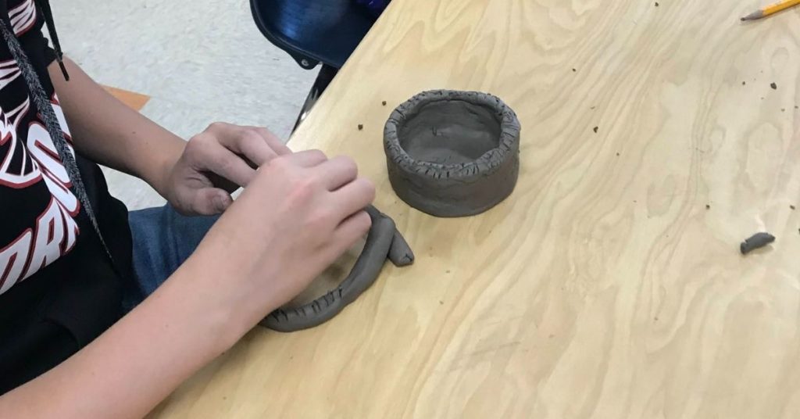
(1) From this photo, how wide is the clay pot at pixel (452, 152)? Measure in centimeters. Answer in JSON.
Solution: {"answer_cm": 8.8}
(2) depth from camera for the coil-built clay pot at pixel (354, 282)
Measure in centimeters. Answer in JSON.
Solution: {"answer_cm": 68.2}
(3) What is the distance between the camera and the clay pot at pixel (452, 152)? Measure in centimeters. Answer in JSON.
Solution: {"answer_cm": 75.9}
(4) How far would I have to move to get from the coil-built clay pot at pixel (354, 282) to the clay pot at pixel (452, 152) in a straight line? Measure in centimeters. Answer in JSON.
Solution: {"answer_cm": 13.1}
